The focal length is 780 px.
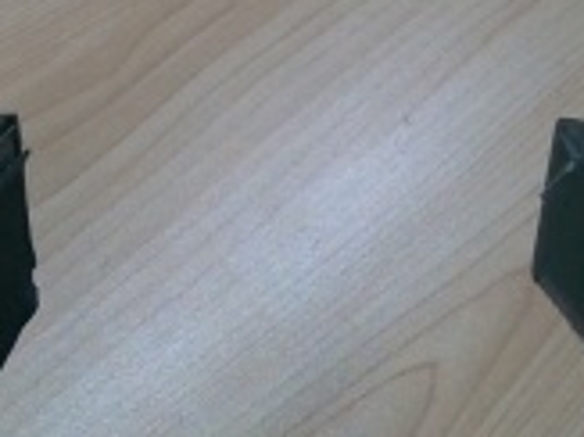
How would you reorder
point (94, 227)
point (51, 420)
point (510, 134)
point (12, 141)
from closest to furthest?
1. point (12, 141)
2. point (51, 420)
3. point (94, 227)
4. point (510, 134)

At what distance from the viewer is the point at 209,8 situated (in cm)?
24.3

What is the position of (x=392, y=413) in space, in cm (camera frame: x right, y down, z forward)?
(2.3, 4.6, 18.7)

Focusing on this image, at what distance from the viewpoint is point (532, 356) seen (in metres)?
0.20

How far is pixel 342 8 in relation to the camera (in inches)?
9.77

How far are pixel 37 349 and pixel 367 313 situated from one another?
0.08 metres

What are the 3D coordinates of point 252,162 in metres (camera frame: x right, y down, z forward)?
(-0.011, -0.016, 0.217)

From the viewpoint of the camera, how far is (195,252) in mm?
202

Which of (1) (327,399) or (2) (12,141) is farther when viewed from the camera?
(1) (327,399)

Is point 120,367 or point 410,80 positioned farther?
point 410,80

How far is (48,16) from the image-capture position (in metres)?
0.23

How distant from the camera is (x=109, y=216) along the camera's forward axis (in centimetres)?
20.4

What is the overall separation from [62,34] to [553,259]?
175 millimetres

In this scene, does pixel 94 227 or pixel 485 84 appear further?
pixel 485 84

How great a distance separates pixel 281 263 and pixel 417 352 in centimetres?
4.0

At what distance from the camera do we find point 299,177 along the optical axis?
21.6cm

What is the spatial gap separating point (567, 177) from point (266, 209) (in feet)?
0.38

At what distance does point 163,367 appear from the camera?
186 millimetres

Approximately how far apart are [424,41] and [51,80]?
11.5 cm

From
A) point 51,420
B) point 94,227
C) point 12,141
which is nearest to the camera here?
point 12,141

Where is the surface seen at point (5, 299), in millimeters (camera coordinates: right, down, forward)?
(-37, 10, 97)

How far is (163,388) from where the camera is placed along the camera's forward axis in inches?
7.24

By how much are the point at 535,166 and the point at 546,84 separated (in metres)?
0.03
